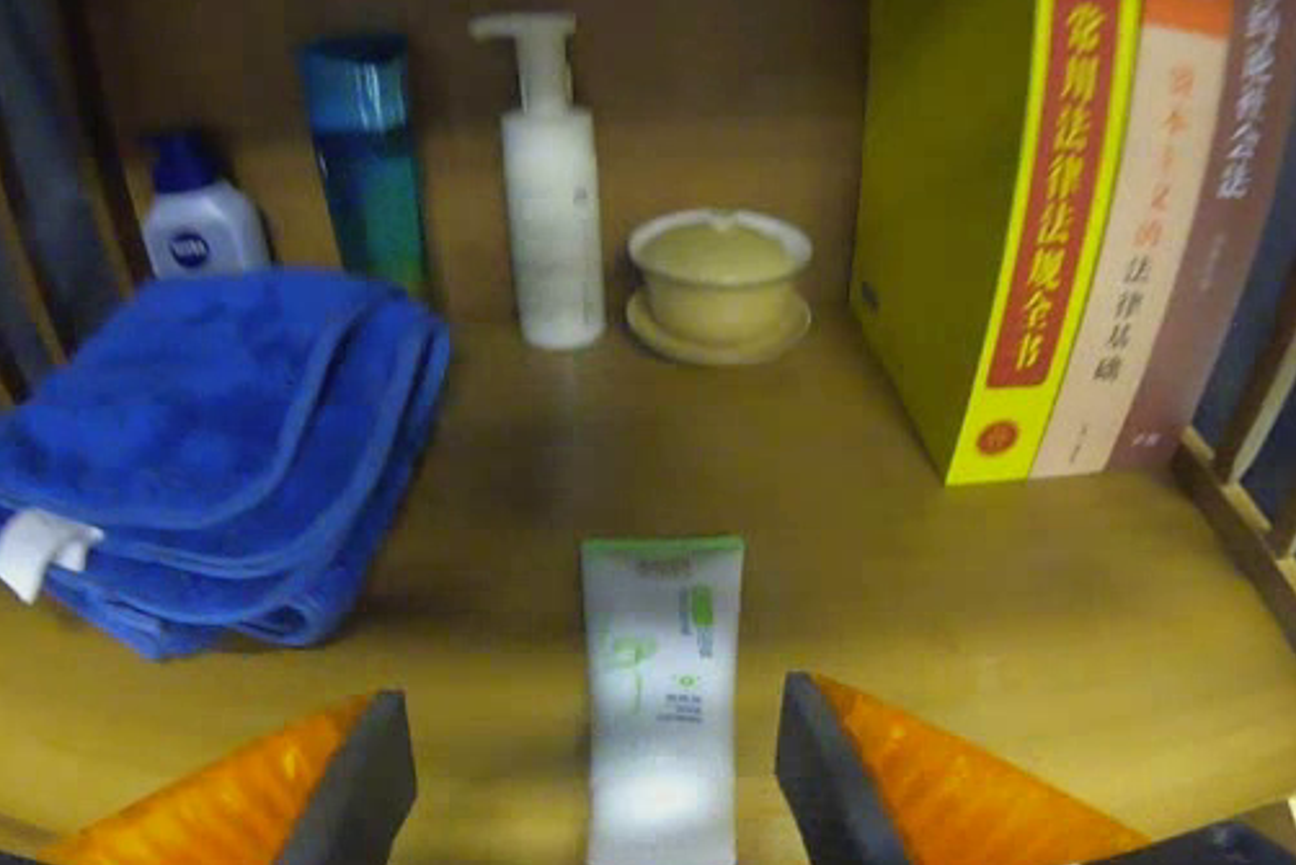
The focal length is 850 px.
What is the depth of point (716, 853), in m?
0.181
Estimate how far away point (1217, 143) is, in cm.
23.0
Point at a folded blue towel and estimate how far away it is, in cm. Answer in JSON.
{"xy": [212, 447], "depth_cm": 27.1}
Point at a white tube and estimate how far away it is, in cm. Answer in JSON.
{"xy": [662, 706], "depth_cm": 22.6}
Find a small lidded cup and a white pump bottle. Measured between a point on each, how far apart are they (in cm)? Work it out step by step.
Small lidded cup: pixel (718, 282), depth ≈ 38.4 cm
White pump bottle: pixel (548, 182), depth ≈ 40.8 cm
Offset in the image plane ≈ 10.1 cm
Depth offset = 40.8 - 38.4 = 2.4 cm
Distance = √(offset in the image plane² + depth offset²) = √(10.1² + 2.4²) = 10.4 cm
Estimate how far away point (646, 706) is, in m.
0.227
